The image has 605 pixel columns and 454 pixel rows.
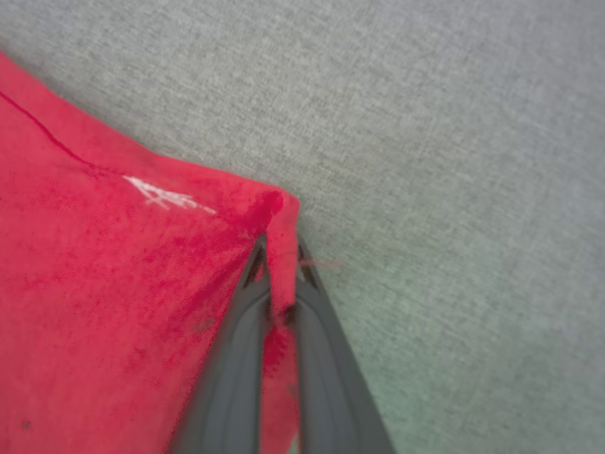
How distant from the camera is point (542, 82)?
4.64 inches

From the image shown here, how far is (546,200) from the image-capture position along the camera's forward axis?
0.11m

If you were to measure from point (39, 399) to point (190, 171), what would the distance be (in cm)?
8.4

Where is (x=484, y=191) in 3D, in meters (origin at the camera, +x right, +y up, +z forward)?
(0.062, 0.012, 0.111)

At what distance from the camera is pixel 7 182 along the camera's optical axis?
8.4cm

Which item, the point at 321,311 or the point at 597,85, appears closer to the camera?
the point at 321,311

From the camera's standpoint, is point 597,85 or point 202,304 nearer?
point 202,304

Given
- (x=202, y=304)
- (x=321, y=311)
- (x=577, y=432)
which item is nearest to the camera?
(x=321, y=311)

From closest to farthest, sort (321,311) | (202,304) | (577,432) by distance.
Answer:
(321,311) → (202,304) → (577,432)

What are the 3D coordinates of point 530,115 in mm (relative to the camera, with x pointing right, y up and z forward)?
(82, 40, 116)

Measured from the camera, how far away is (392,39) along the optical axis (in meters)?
0.11

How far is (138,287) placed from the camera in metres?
0.09

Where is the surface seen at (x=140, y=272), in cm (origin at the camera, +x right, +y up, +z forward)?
(-5.0, -1.4, 9.0)

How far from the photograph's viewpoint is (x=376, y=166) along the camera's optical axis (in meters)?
0.10

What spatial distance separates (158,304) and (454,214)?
0.10 meters

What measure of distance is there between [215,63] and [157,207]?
5.1 cm

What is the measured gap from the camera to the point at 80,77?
0.299 ft

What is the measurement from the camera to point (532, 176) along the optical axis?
4.48 inches

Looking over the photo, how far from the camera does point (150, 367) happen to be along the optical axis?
90mm

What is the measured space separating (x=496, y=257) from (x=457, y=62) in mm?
70

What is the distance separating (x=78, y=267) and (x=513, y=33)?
173 millimetres

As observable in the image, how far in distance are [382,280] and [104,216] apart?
90 millimetres
